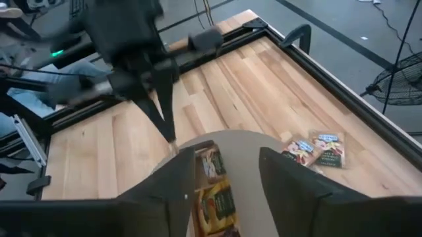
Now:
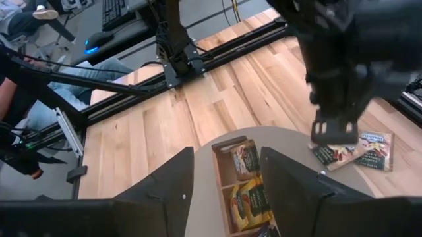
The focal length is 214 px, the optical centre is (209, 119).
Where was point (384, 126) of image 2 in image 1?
[338, 126]
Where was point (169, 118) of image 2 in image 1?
[138, 123]
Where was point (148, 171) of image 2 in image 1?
[116, 180]
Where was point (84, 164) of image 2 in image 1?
[47, 174]
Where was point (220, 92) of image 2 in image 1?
[190, 96]
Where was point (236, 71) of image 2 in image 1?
[206, 75]
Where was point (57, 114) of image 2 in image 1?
[16, 121]
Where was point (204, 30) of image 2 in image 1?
[177, 34]
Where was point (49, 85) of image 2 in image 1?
[4, 91]
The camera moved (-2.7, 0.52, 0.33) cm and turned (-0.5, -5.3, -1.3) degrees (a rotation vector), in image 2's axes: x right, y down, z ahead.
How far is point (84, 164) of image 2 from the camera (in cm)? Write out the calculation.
Match in image 1: (47, 174)
Lens distortion: small
Without the rotation = (47, 174) rotated by (0.5, 5.3, 1.3) degrees = (75, 165)
Shift in x = 75 - 84 = -9 px, too small to triangulate
Estimated depth ≈ 58.2 cm
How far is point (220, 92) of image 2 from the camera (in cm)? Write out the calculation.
Match in image 1: (190, 96)
Lens distortion: small
Without the rotation = (190, 96) rotated by (0.5, 5.3, 1.3) degrees = (210, 94)
Shift in x = 210 - 220 = -10 px
Pixels from centre = 210 - 209 = 1 px
Depth = (focal length · move right - pixels from centre · move ahead) / shift = (214 · (-2.7) - 1 · 0.33) / (-10) = (-577.8 - 0.33) / (-10) = -578.13 / (-10) = 57.8 cm
